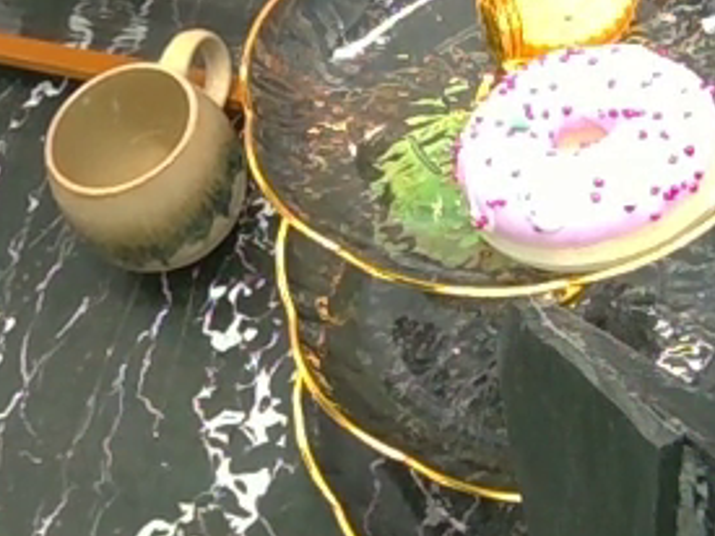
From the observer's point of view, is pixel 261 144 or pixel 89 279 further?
pixel 89 279

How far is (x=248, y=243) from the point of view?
61.7 centimetres

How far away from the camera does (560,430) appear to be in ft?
0.42

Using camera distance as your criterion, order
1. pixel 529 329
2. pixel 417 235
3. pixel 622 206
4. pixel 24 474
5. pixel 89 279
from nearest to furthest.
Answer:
pixel 529 329 → pixel 622 206 → pixel 417 235 → pixel 24 474 → pixel 89 279

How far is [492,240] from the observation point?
0.977 feet

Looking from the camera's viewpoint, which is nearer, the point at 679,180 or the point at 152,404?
the point at 679,180

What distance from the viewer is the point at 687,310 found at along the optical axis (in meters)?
0.41

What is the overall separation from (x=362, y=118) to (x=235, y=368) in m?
0.26

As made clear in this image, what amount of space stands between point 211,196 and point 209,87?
0.09m

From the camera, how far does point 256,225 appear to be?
24.43 inches

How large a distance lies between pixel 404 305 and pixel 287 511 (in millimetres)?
148

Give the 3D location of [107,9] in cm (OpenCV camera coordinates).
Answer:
(-16.9, -17.5, 74.2)

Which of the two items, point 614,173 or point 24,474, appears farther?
point 24,474

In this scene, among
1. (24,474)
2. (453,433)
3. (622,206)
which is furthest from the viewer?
(24,474)

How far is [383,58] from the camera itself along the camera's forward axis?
355 mm

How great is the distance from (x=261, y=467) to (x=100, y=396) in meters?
0.10

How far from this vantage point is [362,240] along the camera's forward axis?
1.033 feet

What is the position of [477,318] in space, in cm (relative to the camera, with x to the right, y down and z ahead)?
(4.3, 1.8, 42.3)

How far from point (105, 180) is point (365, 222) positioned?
311mm

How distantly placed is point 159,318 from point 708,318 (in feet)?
0.99

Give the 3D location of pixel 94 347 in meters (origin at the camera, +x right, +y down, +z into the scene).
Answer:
(-0.142, 0.043, 0.603)

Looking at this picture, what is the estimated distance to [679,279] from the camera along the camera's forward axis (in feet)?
1.36

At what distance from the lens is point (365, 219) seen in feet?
1.04
